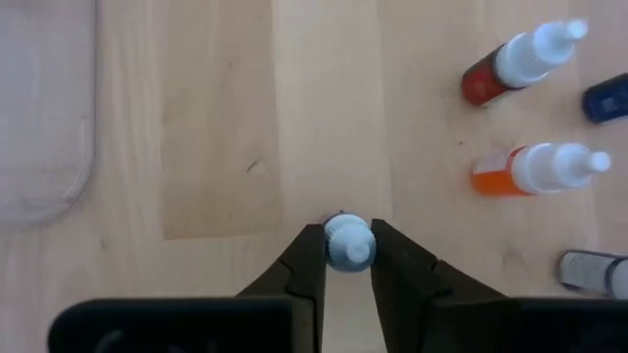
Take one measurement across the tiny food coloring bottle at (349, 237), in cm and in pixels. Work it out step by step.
Real size ≈ 1.8 cm
Edge pixels: (346, 213), (354, 271)
Size in pixels = √((354 − 346)² + (271 − 213)²) = 59 px
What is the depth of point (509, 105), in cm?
14.0
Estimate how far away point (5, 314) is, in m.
0.116
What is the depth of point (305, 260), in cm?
7.3
